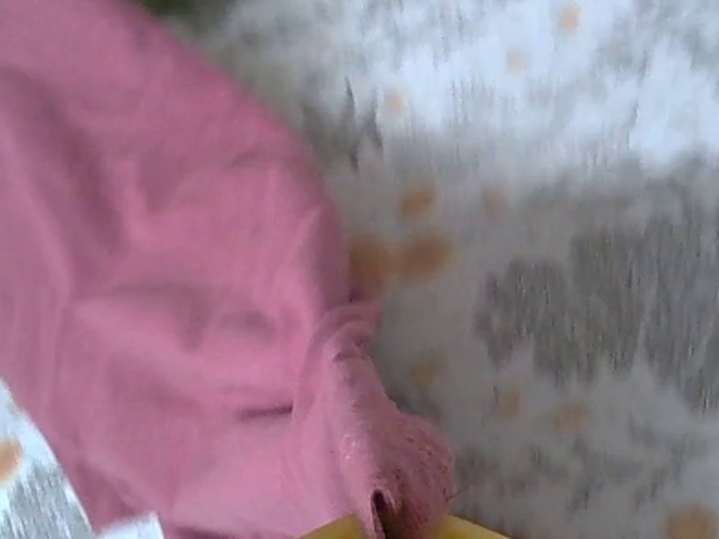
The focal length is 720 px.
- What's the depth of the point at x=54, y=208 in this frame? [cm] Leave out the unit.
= 36.6
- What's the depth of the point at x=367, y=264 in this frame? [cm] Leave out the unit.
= 40.3
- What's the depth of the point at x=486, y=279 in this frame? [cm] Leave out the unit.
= 36.6
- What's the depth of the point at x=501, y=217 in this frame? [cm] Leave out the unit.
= 38.1
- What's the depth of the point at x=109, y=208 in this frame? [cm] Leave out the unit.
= 36.7
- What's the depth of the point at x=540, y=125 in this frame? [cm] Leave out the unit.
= 39.9
